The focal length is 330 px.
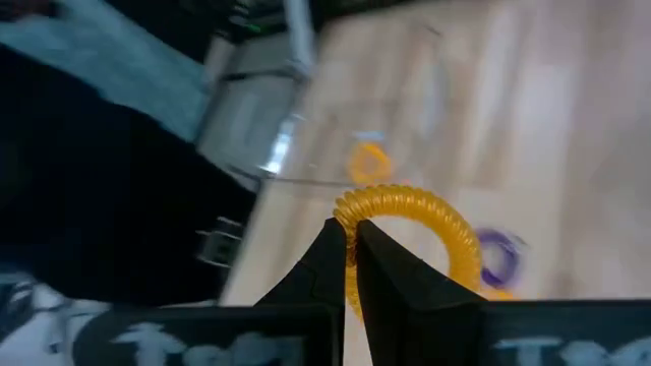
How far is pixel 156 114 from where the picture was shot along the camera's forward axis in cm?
214.6

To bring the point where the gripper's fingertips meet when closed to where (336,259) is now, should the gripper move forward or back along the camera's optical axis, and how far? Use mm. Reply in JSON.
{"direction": "back", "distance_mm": 34}

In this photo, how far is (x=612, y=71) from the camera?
31.3 centimetres

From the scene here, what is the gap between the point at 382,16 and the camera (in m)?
0.52

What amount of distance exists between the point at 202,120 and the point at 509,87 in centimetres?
235.4

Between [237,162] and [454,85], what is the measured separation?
29.1 cm

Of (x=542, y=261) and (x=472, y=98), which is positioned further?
(x=472, y=98)

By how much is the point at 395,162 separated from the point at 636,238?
226 millimetres

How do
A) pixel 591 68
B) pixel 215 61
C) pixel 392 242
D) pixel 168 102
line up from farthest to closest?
pixel 215 61, pixel 168 102, pixel 591 68, pixel 392 242

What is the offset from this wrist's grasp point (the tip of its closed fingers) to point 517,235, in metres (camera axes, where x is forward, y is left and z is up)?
(0.193, -0.168, -0.032)

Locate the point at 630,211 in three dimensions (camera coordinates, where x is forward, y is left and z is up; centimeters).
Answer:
(26.5, -24.9, -2.6)

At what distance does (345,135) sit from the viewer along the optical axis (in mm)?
462

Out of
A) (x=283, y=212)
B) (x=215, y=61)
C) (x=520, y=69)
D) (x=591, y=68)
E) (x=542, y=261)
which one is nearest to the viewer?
(x=542, y=261)

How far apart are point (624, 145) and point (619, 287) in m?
0.12

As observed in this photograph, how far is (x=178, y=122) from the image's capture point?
2275 millimetres

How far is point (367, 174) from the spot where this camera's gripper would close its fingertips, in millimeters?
310

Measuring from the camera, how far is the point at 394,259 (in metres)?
0.07

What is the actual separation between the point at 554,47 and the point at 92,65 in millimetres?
2230

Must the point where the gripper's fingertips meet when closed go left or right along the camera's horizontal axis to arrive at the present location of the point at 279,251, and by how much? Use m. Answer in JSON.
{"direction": "left", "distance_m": 0.071}

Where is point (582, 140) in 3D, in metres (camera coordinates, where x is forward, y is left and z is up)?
(0.304, -0.241, 0.037)

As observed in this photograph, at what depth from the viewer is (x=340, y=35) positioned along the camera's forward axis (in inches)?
21.94

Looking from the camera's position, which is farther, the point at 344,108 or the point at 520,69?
the point at 344,108

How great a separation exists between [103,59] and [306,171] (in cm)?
203.9

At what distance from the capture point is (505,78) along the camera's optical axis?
1.209 ft

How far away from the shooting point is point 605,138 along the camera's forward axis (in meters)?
0.29

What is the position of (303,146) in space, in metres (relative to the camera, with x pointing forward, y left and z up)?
(0.497, 0.030, 0.051)

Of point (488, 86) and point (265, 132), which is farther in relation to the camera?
point (265, 132)
